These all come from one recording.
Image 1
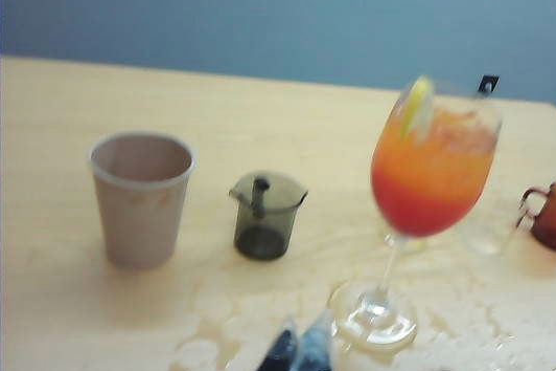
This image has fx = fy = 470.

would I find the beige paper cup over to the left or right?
left

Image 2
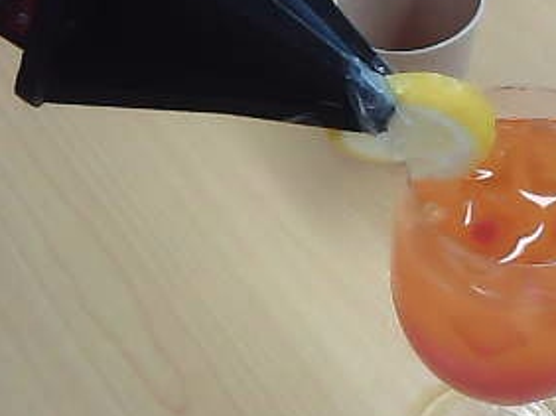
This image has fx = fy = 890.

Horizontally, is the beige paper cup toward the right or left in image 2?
right

